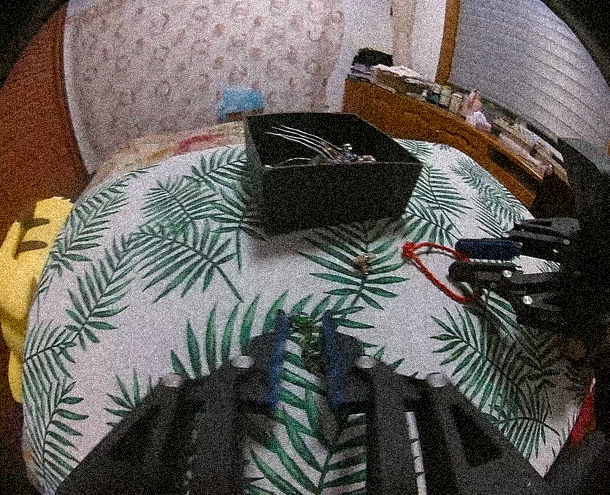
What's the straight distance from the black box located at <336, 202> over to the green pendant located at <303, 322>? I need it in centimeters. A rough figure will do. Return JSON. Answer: {"answer_cm": 9}
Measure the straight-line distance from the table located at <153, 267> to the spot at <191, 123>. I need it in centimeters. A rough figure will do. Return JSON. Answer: {"answer_cm": 200}
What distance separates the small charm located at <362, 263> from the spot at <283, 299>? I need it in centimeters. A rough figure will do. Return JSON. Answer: {"answer_cm": 6}
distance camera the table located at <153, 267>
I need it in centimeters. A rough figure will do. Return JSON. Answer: {"answer_cm": 15}
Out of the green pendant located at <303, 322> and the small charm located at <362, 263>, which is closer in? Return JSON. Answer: {"answer": "green pendant"}
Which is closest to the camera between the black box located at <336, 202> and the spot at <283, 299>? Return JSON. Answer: {"answer": "spot at <283, 299>"}
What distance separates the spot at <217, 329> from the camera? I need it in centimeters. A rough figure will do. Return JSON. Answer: {"answer_cm": 12}
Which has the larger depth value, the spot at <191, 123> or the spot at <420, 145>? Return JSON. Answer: {"answer": "spot at <191, 123>"}
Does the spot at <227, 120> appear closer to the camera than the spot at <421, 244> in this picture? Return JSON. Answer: {"answer": false}
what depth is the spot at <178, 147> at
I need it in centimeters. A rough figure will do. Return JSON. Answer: {"answer_cm": 92}
